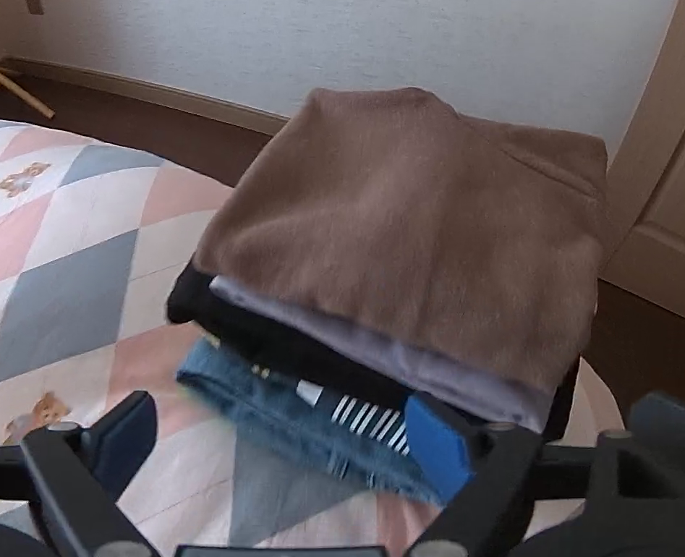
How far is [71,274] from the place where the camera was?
50.3 centimetres

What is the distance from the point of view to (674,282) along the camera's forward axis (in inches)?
47.57

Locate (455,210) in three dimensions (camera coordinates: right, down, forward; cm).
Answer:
(6.5, -3.9, 30.4)

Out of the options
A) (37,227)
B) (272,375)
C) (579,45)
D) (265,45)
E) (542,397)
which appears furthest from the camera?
(265,45)

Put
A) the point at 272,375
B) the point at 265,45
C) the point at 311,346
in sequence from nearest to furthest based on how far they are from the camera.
the point at 311,346 < the point at 272,375 < the point at 265,45

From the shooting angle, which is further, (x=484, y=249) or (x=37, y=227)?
(x=37, y=227)

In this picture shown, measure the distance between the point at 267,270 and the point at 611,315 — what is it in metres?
1.201

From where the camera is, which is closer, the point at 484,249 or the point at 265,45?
the point at 484,249

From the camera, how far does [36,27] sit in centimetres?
156.6

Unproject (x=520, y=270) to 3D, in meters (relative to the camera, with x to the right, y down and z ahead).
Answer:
(0.097, -0.004, 0.283)

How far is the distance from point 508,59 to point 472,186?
3.222 ft

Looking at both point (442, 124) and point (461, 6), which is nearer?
point (442, 124)

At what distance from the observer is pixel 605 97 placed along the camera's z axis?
110.1cm

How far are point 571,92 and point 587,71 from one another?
0.069m

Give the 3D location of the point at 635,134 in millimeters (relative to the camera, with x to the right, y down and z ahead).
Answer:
(639, -301, 1015)

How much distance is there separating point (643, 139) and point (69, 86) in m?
1.832

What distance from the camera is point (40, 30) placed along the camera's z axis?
1.574m

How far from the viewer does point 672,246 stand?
3.774 feet

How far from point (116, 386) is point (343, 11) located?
1.080m

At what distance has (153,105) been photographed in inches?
65.19

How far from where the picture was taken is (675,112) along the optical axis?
36.91 inches

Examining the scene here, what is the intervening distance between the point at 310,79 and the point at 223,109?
33.2 centimetres

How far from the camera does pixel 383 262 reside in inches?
11.16
